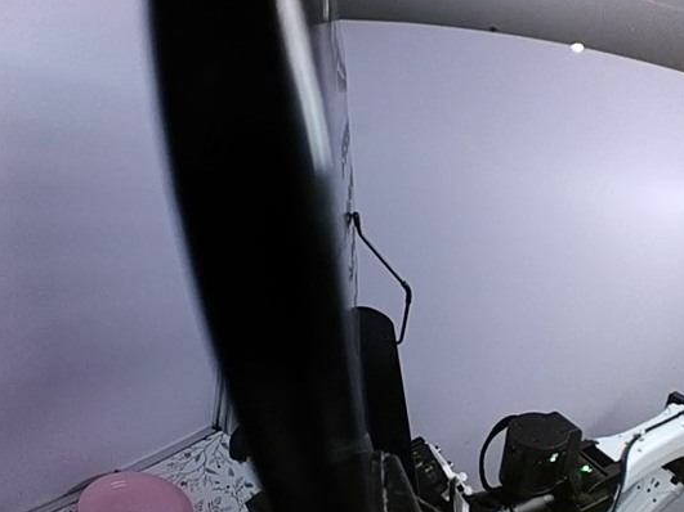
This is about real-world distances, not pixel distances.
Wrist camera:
what is distance between point (648, 398) and point (488, 268) around 37.2 centimeters
does point (512, 450) sit closer to the lens than point (488, 268) does
Reply YES or NO. YES
For point (114, 39) and point (466, 8), which is farther from the camera? point (466, 8)
For this image, determine the depth of point (472, 318). around 73.3 centimeters
If I drew a straight line from point (466, 8) to point (472, 318), how long would it be? around 261.9 centimeters
